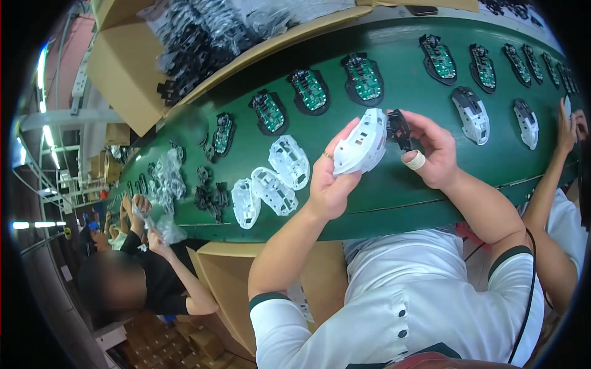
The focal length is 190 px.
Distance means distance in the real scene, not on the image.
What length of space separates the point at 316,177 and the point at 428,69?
0.317 meters

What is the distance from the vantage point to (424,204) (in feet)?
1.022

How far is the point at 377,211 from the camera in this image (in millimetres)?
353

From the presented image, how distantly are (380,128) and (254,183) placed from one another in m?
0.278

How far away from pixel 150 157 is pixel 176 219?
332 millimetres

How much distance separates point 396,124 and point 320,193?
14.8cm

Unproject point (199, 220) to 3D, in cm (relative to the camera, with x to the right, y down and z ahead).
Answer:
(-34.9, 12.8, 56.9)

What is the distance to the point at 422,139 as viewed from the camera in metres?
0.255

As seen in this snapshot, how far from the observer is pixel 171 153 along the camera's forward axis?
0.548 m

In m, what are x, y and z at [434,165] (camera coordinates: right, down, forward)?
(0.176, -0.024, 0.208)

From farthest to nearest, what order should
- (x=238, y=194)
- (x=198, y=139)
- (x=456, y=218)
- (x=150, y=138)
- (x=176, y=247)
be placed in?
(x=176, y=247) > (x=150, y=138) > (x=198, y=139) > (x=238, y=194) > (x=456, y=218)

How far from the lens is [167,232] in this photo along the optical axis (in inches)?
17.60

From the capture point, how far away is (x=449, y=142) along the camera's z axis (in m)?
0.195

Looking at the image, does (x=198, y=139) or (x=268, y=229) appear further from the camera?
(x=198, y=139)

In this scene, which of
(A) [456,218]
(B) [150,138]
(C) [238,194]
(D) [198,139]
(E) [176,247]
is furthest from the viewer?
(E) [176,247]

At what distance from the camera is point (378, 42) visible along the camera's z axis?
0.291 metres

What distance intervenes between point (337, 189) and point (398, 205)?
0.173 metres

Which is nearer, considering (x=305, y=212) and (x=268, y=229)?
(x=305, y=212)

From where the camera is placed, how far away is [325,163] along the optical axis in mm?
252

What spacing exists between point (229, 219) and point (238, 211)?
95 millimetres

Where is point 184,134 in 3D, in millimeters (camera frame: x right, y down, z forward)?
(-385, -158, 518)

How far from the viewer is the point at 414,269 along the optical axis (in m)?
0.273

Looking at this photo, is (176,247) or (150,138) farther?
(176,247)
